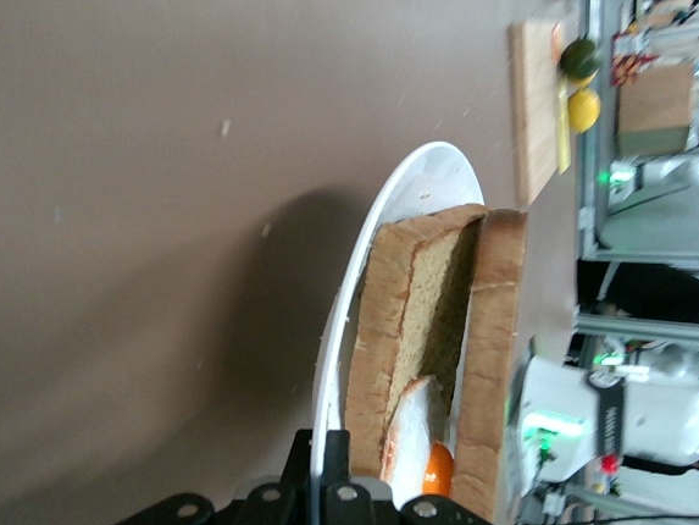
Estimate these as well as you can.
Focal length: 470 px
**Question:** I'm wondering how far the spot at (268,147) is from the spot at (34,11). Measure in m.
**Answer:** approx 0.105 m

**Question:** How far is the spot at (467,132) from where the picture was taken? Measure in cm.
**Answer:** 48.7 cm from the camera.

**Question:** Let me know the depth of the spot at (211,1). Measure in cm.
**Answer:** It's roughly 19.7 cm from the lens.

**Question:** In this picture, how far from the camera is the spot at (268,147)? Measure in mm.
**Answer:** Its depth is about 230 mm.

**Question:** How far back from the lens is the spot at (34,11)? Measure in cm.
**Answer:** I'd estimate 14.1 cm.

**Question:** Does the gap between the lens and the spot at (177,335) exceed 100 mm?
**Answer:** yes

